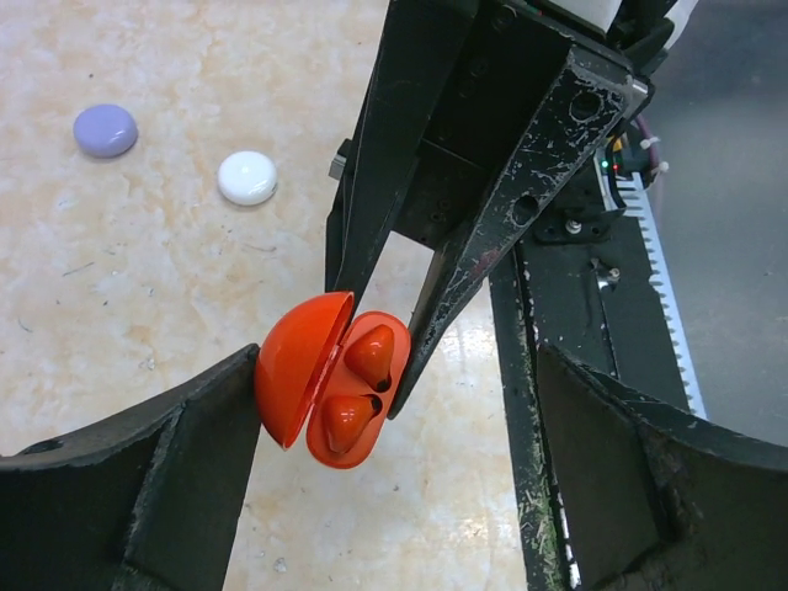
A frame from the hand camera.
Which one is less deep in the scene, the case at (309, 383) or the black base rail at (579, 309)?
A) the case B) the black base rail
A

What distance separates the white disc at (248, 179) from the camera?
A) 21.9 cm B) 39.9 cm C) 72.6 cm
B

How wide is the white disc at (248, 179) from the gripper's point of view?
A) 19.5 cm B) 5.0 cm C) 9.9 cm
B

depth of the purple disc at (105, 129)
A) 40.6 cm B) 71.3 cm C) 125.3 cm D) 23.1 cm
A

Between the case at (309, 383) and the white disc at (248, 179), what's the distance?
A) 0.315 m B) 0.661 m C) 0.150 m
A

